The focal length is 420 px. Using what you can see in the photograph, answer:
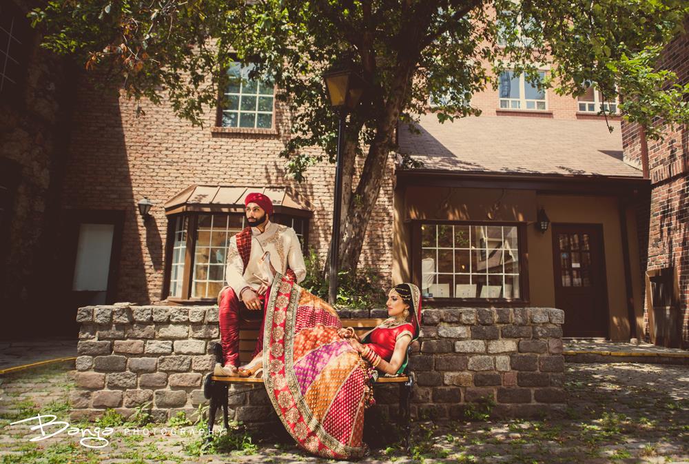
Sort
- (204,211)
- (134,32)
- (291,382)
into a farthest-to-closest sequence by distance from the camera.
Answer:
(204,211) > (134,32) > (291,382)

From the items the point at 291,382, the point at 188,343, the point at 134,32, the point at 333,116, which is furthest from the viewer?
the point at 333,116

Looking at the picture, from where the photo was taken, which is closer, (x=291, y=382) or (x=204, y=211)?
(x=291, y=382)

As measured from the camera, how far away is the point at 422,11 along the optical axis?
5625mm

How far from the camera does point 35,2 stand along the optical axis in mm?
8867

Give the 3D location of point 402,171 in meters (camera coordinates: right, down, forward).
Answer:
(1.23, -1.30, 8.89)

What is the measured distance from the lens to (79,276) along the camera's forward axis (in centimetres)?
922

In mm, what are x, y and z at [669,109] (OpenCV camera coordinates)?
(4984, -1882, 6367)

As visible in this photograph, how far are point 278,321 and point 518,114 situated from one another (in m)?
12.4

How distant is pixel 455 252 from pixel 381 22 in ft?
16.8

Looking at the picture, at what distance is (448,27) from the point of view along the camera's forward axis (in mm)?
5809

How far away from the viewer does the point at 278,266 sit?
12.4ft

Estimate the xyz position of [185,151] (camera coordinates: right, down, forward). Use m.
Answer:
(-3.60, -1.83, 9.40)

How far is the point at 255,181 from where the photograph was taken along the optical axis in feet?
30.6

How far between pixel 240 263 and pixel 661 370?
6839mm

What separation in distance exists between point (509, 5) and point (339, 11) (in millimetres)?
2764

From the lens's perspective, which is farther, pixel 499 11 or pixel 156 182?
pixel 156 182

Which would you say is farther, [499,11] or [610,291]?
[610,291]

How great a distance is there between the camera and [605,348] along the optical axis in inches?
313

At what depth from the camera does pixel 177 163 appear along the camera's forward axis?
30.7 ft

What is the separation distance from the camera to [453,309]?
4543mm

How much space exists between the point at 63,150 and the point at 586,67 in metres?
10.3

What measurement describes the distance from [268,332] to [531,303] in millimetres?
7524
